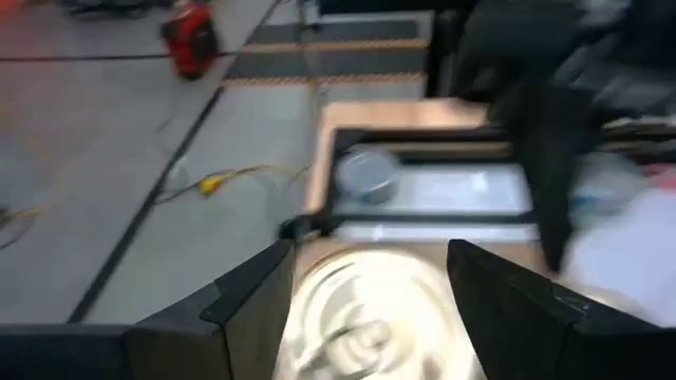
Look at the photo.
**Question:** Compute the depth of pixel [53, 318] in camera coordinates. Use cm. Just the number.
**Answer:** 129.6

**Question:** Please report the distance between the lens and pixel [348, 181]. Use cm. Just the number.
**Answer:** 48.6

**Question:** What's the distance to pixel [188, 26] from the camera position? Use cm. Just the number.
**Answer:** 232.4

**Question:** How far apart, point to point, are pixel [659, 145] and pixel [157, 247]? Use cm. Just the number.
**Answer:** 164.3

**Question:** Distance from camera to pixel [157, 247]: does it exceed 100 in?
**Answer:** No

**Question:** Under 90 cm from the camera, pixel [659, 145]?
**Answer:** Yes

